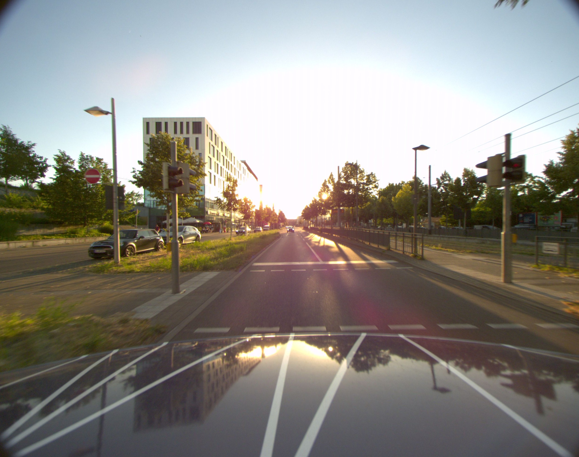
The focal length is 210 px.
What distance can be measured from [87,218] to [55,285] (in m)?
21.5

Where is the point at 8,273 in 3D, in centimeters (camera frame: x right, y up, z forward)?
(-1034, -167, 799)

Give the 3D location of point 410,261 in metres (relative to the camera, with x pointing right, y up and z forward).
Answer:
(4.82, -1.33, 8.31)

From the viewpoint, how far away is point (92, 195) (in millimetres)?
18553

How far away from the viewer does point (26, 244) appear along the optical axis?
48.0 feet

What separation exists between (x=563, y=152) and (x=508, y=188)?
28235mm

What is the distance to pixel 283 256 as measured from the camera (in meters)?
11.3

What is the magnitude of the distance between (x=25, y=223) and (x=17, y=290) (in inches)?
674

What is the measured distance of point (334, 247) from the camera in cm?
1492

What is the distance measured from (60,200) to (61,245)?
3.76 m

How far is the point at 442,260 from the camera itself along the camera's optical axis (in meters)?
8.65

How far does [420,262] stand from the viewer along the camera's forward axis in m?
8.05

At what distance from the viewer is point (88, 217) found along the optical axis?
18752mm

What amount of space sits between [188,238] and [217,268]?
30.5 feet

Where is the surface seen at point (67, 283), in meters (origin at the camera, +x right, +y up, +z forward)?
(-6.89, -1.69, 6.70)

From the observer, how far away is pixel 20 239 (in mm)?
15091

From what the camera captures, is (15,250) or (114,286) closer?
(114,286)

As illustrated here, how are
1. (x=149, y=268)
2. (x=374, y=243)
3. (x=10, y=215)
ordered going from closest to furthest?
(x=149, y=268) → (x=374, y=243) → (x=10, y=215)

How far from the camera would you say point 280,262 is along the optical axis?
31.3ft

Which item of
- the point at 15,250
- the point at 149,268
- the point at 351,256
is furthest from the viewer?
the point at 15,250

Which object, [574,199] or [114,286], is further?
[574,199]

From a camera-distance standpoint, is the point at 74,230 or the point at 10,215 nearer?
the point at 10,215

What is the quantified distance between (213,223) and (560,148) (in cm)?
5797
